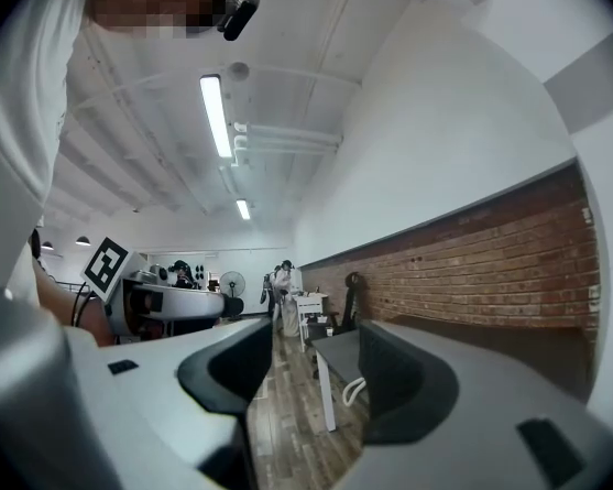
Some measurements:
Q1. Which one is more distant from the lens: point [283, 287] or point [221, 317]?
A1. Point [283, 287]

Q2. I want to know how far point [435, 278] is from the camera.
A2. 94.6cm

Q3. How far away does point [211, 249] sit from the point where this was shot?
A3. 499.5cm

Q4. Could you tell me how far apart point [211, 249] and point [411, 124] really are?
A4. 567.8cm

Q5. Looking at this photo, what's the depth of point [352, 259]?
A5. 208.8cm

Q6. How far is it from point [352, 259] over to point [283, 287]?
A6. 174.4cm

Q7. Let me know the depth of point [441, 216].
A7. 78.4cm

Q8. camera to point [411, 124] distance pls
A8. 85.7cm

